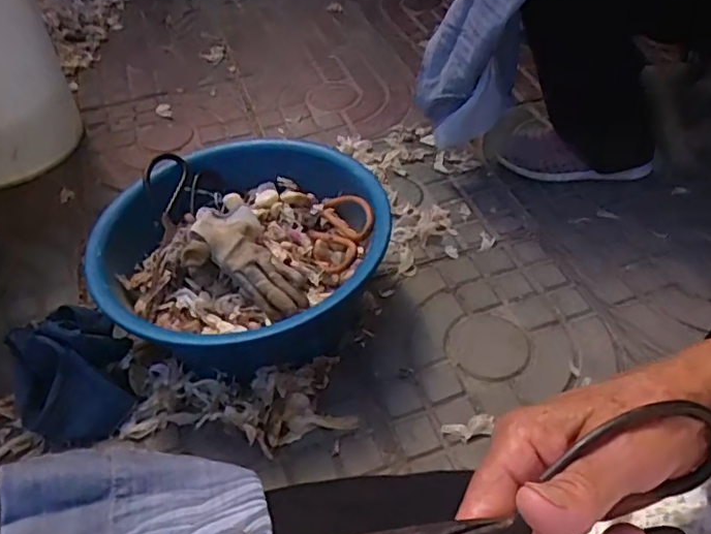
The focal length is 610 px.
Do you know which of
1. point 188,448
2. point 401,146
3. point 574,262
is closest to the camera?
point 188,448

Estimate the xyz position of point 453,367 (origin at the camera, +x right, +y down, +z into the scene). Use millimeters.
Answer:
(111, 114, 690)

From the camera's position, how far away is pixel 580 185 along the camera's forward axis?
2.790ft

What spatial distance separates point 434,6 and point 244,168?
0.613 m

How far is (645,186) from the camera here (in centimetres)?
82.9

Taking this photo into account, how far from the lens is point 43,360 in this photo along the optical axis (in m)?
0.655

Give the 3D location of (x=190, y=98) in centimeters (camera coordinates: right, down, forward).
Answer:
(-29.7, -30.3, 110.0)

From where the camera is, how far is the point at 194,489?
45.6 centimetres

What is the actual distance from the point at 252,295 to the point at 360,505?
1.002ft

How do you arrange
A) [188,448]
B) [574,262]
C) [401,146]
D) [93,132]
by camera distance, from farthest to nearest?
[93,132] > [401,146] > [574,262] > [188,448]

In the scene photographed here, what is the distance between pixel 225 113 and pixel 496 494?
95.0 cm

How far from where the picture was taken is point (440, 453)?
0.632 metres

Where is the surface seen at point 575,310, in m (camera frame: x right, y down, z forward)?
(0.262, 0.052, 0.725)

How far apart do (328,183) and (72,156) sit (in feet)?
1.739

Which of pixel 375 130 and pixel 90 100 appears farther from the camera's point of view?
pixel 90 100

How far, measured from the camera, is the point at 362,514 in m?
0.386

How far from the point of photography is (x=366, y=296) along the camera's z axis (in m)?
0.766

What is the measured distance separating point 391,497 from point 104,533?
0.206 metres

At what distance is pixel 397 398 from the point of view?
2.222ft

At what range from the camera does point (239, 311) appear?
65.6cm

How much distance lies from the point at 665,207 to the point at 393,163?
38.2 cm

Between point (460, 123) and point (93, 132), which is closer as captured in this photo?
point (460, 123)

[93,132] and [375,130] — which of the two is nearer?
[375,130]
